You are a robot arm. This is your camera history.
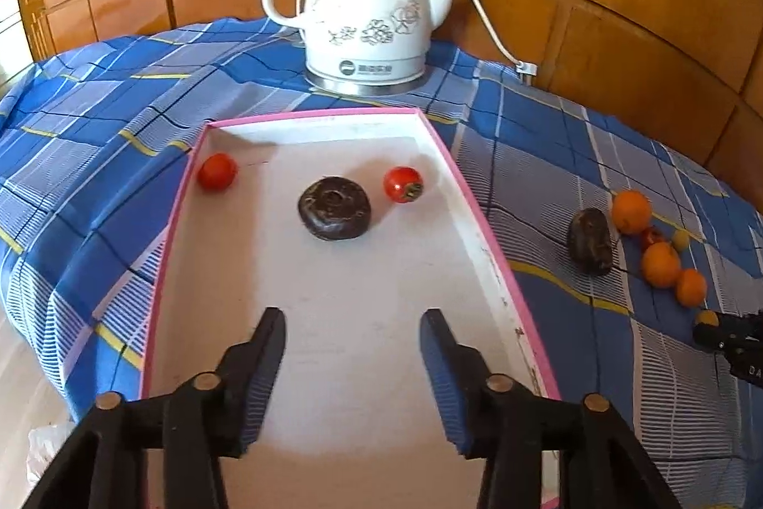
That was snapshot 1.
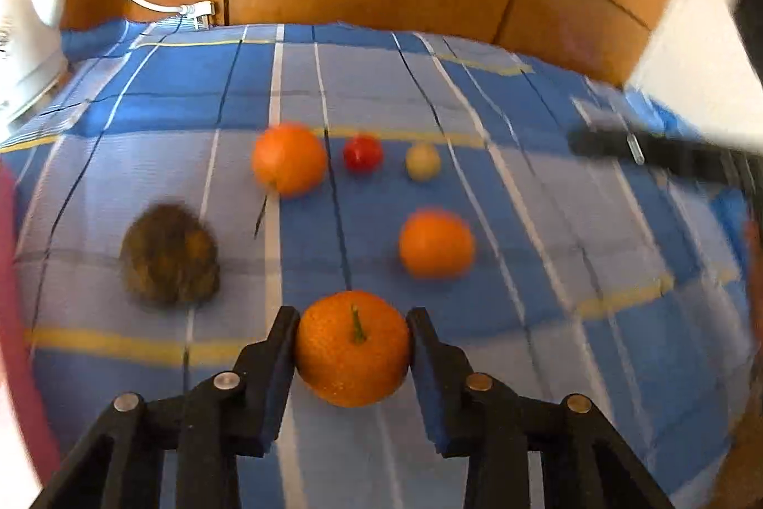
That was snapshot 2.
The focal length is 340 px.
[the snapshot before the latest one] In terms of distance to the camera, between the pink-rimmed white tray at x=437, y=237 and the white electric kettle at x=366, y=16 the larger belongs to the white electric kettle.
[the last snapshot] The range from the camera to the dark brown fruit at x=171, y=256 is 0.13 m.
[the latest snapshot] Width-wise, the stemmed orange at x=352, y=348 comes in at 0.03 m.
